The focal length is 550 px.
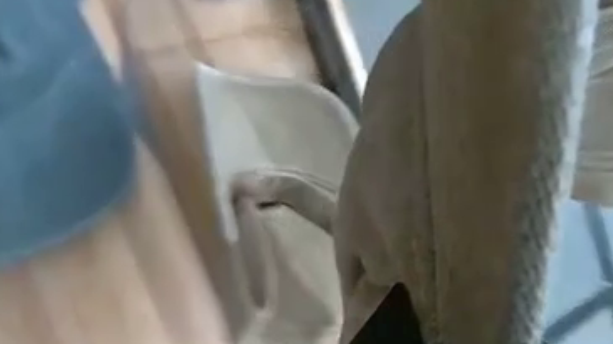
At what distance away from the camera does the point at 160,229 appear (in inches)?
15.60

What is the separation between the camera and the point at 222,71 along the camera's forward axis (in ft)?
1.401

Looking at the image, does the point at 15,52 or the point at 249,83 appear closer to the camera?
the point at 15,52

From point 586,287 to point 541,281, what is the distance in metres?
1.954

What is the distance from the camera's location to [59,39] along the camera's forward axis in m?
0.352

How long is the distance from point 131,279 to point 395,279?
1.045ft

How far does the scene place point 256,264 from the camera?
354 mm

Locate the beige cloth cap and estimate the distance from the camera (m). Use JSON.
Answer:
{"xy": [502, 160], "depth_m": 0.062}

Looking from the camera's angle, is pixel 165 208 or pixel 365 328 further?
pixel 165 208

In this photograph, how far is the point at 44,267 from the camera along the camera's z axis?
0.366 metres

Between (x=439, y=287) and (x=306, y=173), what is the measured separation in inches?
13.26

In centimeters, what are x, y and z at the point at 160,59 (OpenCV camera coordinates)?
(-10.1, -7.9, 41.0)

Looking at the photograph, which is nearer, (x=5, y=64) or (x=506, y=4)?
(x=506, y=4)

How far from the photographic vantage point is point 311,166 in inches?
16.41

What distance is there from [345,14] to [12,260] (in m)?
0.301

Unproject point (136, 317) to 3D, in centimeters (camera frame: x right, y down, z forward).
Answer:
(-11.3, 10.0, 38.3)

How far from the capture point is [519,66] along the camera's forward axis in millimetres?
59

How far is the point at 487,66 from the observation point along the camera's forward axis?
0.061m
